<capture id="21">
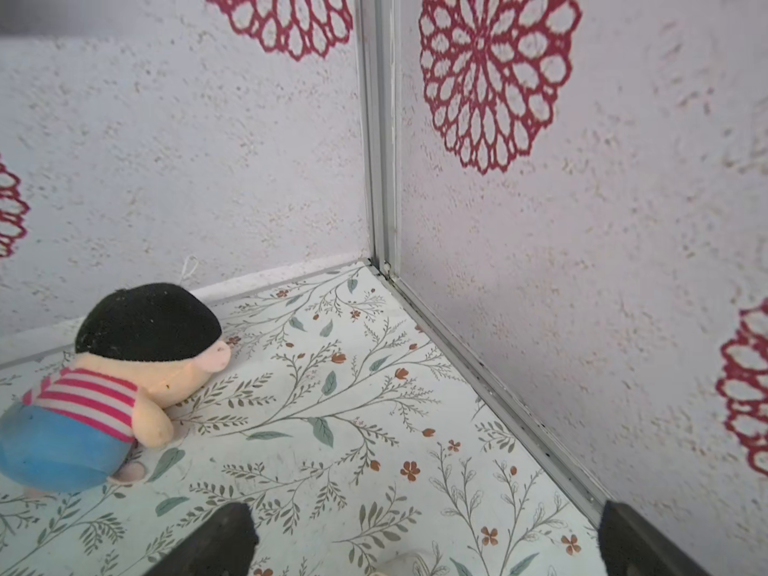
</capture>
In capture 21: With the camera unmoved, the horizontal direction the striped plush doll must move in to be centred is right.
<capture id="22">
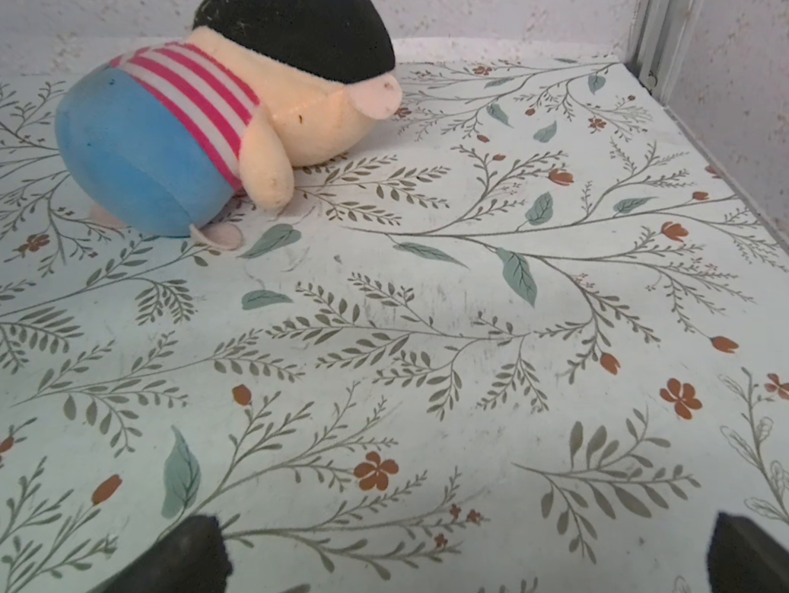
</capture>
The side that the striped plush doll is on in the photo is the left.
